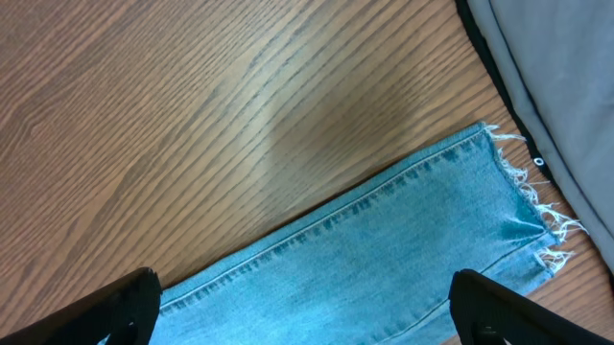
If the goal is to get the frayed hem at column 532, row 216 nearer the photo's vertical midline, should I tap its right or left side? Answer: Right
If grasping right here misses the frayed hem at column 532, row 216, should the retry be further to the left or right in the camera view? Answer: Right
